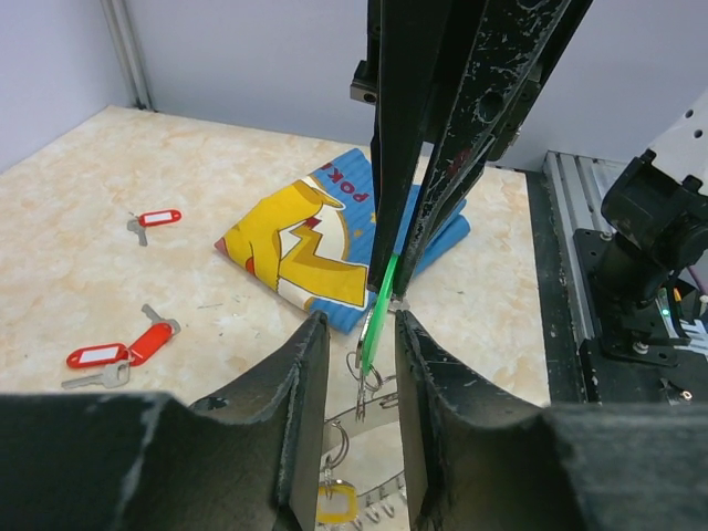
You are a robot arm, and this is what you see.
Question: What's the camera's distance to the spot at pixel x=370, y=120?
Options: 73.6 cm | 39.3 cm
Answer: 73.6 cm

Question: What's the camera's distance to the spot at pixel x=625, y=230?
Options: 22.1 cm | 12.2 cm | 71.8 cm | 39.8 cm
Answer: 39.8 cm

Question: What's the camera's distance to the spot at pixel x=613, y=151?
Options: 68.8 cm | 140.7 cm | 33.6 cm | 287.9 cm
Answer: 68.8 cm

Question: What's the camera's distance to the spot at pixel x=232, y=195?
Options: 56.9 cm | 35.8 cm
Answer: 56.9 cm

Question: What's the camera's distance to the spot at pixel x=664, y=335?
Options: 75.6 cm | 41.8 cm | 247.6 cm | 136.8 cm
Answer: 41.8 cm

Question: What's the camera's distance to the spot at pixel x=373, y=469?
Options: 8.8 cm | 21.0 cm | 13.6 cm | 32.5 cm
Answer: 32.5 cm

